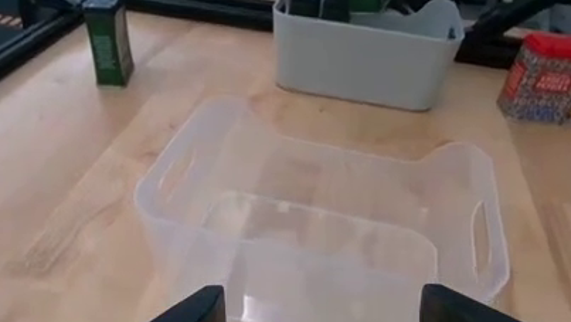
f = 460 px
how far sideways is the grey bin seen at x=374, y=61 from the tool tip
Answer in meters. right by 0.088 m
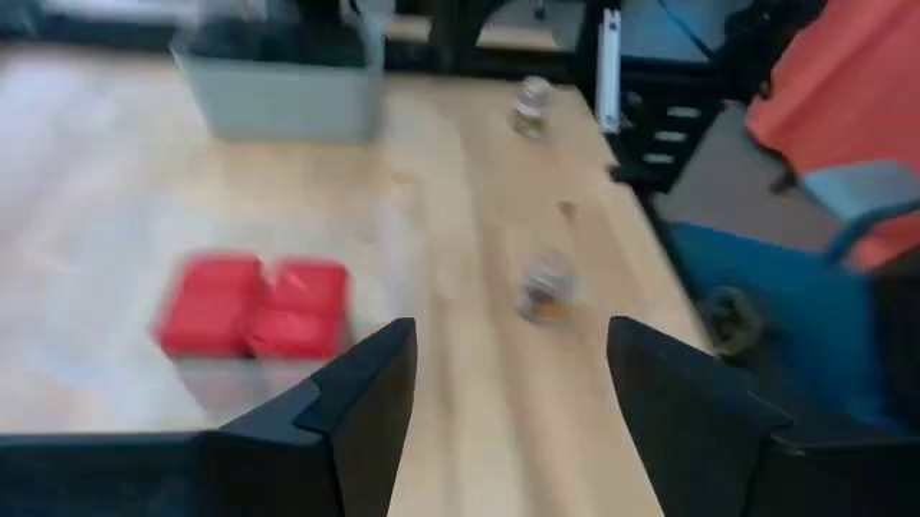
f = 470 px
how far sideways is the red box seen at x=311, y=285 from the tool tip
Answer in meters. left by 0.101 m
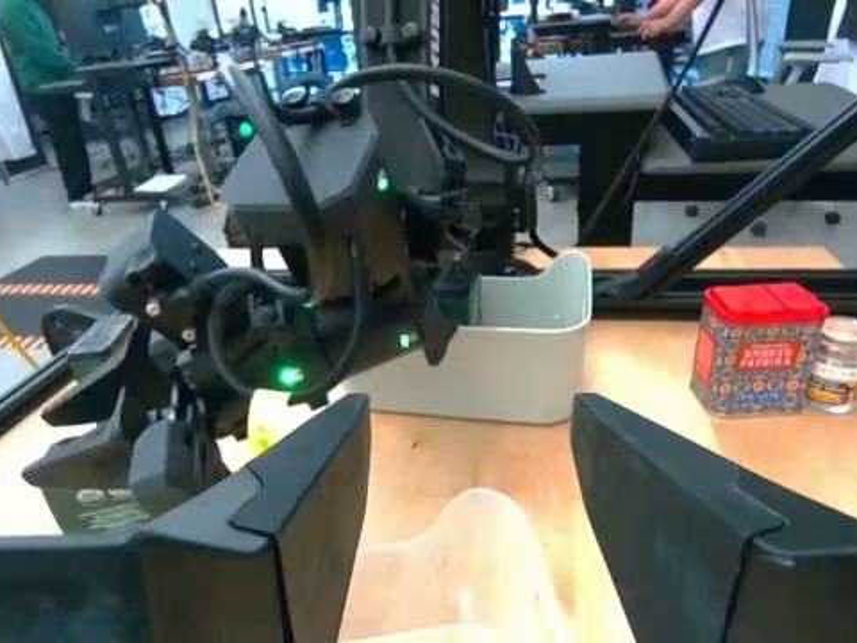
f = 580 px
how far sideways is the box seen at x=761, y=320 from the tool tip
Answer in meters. right by 0.210 m
